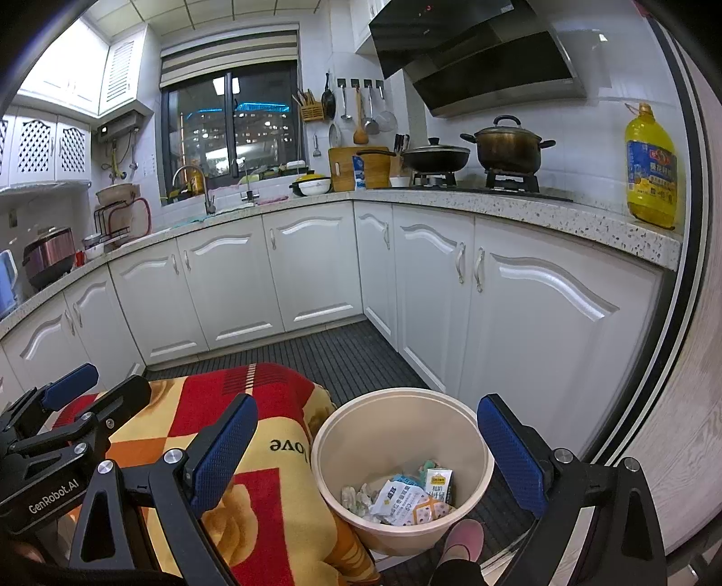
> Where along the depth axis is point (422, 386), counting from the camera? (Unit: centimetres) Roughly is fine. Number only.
111
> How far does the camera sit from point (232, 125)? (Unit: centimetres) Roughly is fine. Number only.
146
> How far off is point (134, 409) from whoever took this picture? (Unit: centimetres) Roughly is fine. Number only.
11
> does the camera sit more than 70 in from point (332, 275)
no
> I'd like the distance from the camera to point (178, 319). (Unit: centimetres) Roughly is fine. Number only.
126
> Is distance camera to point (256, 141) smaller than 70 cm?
no
